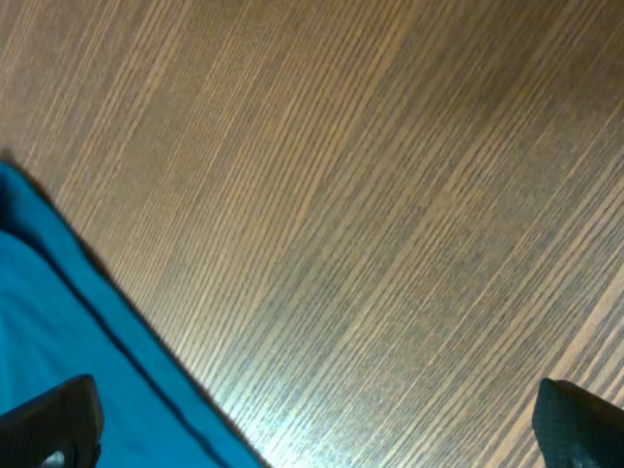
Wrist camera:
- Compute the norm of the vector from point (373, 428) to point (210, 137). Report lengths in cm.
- Approximately 15.5 centimeters.
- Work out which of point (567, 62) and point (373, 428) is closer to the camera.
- Point (567, 62).
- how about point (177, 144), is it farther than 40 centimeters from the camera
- No.
